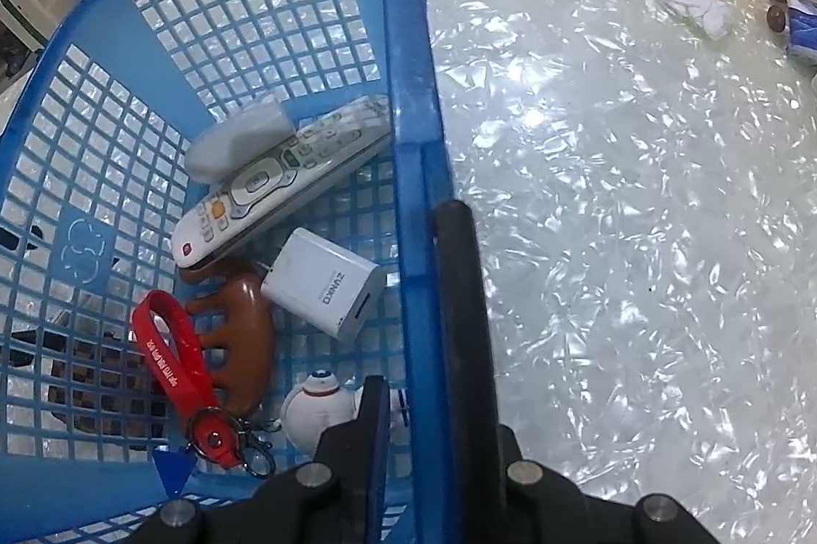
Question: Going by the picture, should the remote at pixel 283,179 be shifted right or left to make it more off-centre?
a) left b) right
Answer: a)

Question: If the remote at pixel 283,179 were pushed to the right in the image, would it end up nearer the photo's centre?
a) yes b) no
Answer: a)

